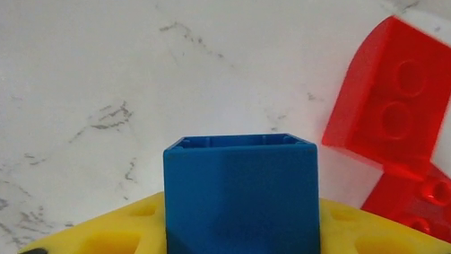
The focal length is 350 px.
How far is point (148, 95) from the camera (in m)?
0.123
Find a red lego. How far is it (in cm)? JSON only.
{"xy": [387, 116], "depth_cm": 11.7}
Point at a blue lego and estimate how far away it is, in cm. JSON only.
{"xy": [241, 192], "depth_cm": 7.3}
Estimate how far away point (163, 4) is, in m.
0.125
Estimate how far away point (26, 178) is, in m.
0.113
